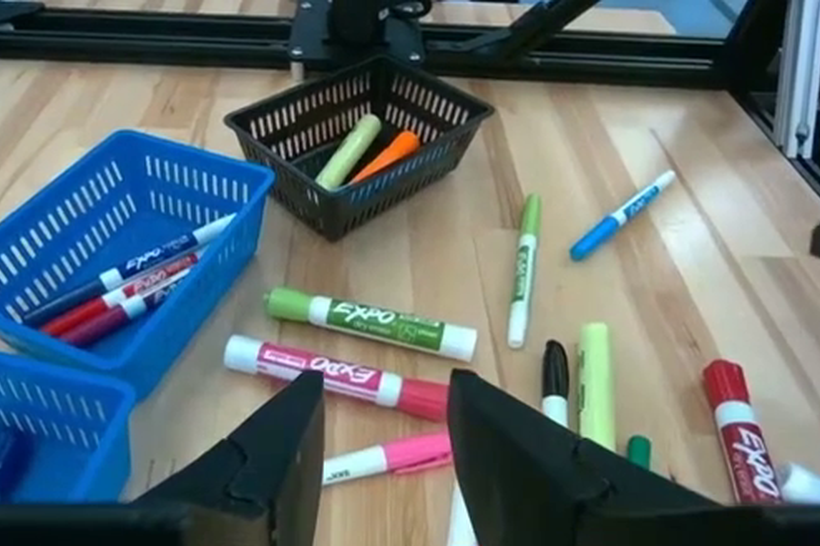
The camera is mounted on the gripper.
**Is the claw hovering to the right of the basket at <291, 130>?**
yes

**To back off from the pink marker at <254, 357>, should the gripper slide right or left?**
right

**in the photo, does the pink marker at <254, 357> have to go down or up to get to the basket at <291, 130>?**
up

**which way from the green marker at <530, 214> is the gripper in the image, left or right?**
left

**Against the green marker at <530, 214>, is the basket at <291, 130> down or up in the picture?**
up

